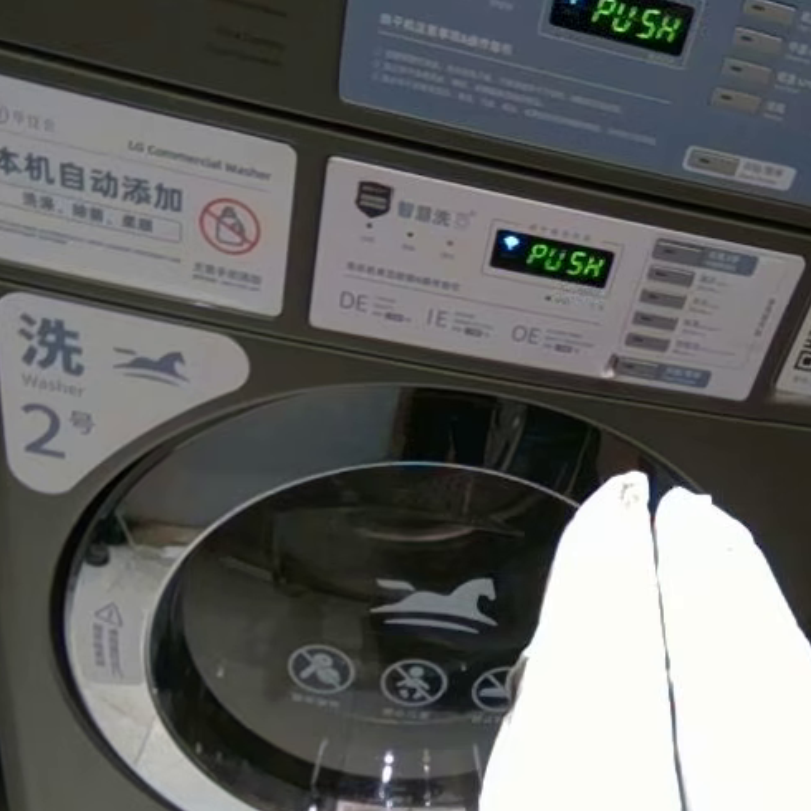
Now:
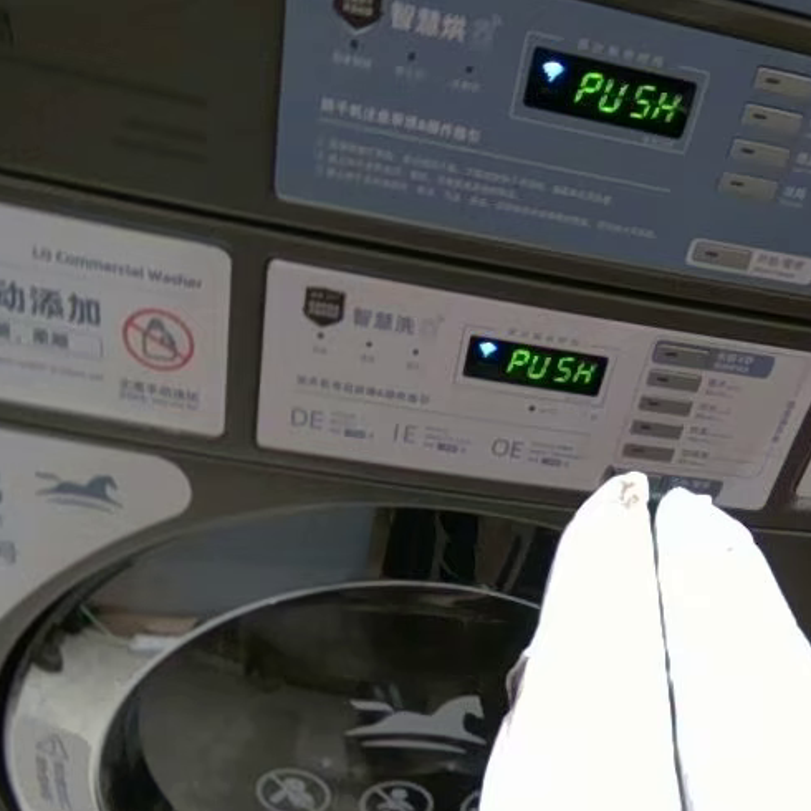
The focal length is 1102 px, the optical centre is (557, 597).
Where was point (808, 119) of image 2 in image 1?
[787, 43]
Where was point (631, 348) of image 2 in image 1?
[634, 245]
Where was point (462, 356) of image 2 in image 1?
[489, 248]
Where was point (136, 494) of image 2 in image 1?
[201, 369]
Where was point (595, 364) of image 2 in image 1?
[603, 259]
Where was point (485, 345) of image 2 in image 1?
[509, 238]
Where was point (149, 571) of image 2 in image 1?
[207, 445]
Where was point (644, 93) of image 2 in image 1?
[650, 16]
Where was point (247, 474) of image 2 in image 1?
[298, 352]
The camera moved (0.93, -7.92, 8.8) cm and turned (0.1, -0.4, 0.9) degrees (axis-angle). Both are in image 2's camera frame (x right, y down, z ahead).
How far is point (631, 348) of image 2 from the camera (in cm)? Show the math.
Match in image 1: (634, 245)
Lens distortion: small
Corrected for the turn = (634, 245) rotated by (-0.1, 0.4, -0.9) degrees = (636, 246)
Shift in y = 246 - 348 = -102 px
Pixels from centre = 246 - 597 = -351 px
Depth = (focal length * move down - pixels from centre * move ahead) / shift = (1102 * (-7.92) - (-351) * 8.8) / (-102) = (-8727.84 - (-3088.8)) / (-102) = -5639.04 / (-102) = 55.3 cm
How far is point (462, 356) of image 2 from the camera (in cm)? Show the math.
Match in image 1: (489, 248)
Lens distortion: small
Corrected for the turn = (489, 248) rotated by (-0.1, 0.4, -0.9) degrees = (491, 251)
Shift in y = 251 - 356 = -105 px
Pixels from centre = 251 - 597 = -346 px
Depth = (focal length * move down - pixels from centre * move ahead) / shift = (1102 * (-7.92) - (-346) * 8.8) / (-105) = (-8727.84 - (-3044.8)) / (-105) = -5683.04 / (-105) = 54.1 cm
